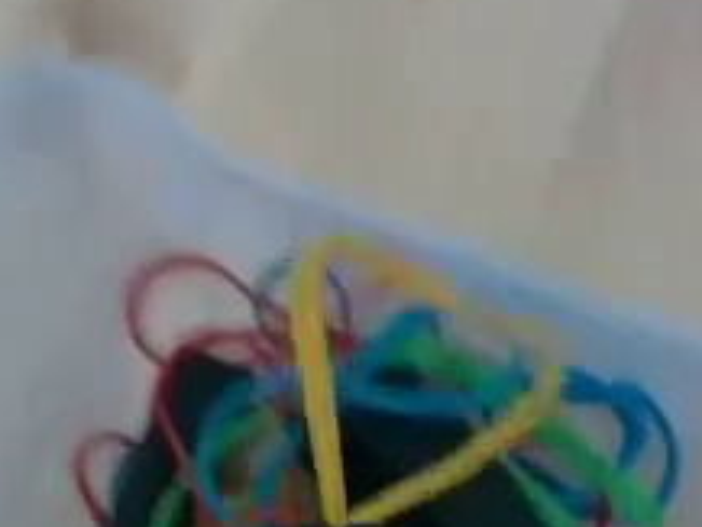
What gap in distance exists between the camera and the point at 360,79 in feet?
0.871

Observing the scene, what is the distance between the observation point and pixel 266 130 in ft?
0.864

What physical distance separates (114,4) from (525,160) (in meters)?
0.109

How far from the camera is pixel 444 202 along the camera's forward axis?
0.852 feet

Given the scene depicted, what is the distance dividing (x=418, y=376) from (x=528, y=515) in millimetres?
37

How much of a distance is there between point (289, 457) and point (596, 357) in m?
0.082

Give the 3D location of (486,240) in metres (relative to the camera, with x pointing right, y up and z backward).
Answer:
(0.031, 0.005, -0.258)

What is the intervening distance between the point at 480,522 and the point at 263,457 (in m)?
0.045

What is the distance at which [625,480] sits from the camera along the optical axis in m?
0.224

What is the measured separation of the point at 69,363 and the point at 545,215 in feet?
0.395

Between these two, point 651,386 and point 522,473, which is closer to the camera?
point 522,473

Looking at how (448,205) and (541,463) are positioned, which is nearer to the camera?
(541,463)

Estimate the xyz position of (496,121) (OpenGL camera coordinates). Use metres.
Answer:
(0.034, 0.033, -0.263)

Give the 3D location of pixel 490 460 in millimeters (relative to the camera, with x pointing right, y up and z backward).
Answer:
(27, -40, -213)

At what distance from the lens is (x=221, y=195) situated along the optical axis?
0.261 m

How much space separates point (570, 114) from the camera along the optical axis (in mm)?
263

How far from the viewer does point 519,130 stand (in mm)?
262

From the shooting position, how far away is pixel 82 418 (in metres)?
0.251

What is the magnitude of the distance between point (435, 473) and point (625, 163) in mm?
96

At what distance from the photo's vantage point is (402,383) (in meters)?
0.227
